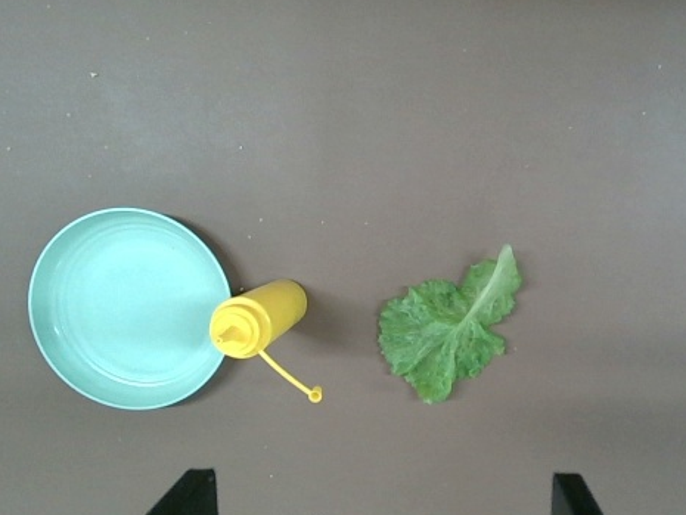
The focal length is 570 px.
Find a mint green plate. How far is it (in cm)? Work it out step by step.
Location: (126, 284)
Edge pixels: (116, 406), (138, 209)
Size in the image = √((138 - 116)² + (406 - 209)²) = 198 px
True size ≈ 19.7 cm
Depth = focal length · true size / size in the image = 570 · 19.7 / 198 = 56.7 cm
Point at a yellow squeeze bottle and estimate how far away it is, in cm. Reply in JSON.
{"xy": [248, 320], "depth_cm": 42.3}
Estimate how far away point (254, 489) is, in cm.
59.9
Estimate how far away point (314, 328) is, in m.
0.58
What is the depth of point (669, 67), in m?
0.54
